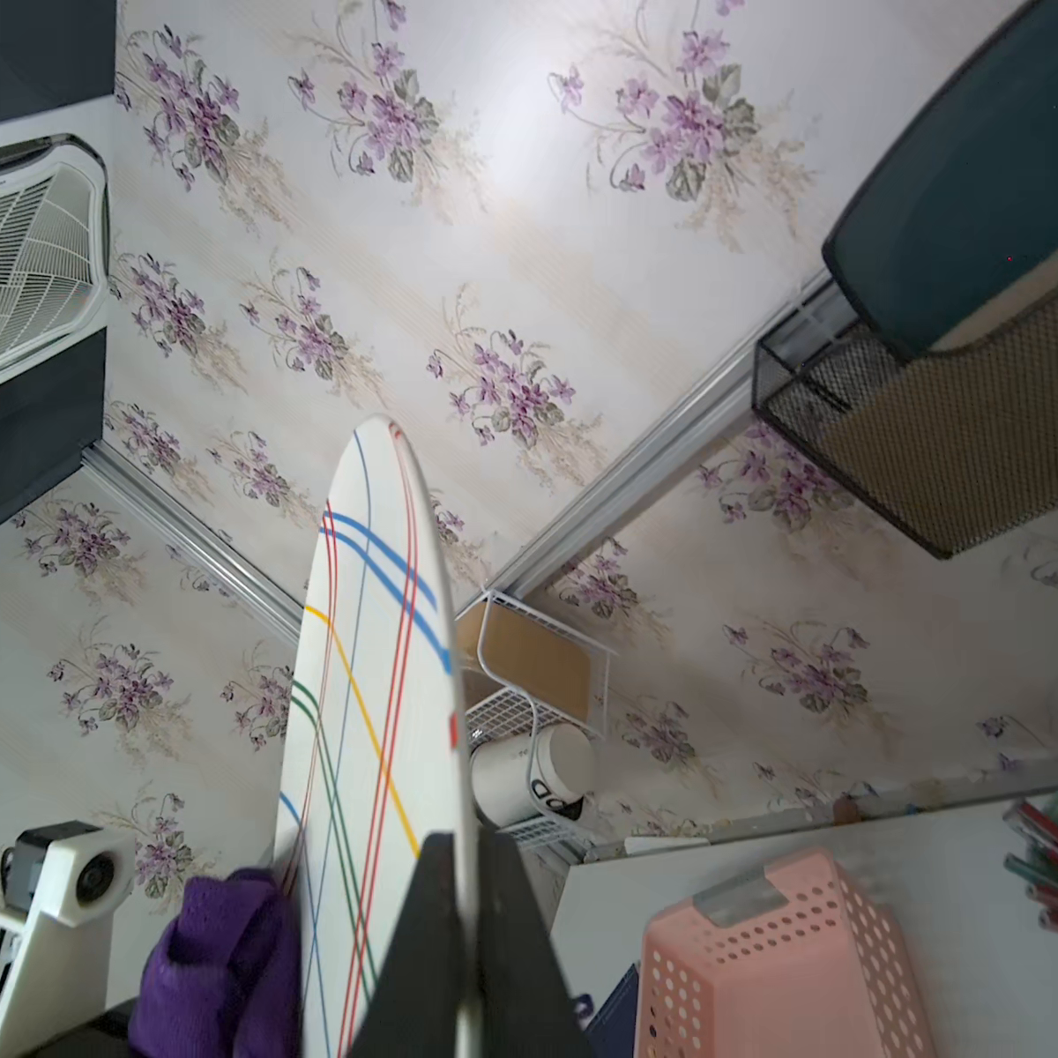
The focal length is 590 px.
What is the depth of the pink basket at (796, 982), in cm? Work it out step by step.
Real size ≈ 21.6 cm
Opposite edges: (642, 953), (905, 953)
Size in pixels = 905 - 642 = 263 px
Depth = focal length * real size / size in pixels = 590 * 21.6 / 263 = 48.5 cm
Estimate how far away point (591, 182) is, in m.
0.412
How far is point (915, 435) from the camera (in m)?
0.316
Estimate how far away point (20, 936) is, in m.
0.258
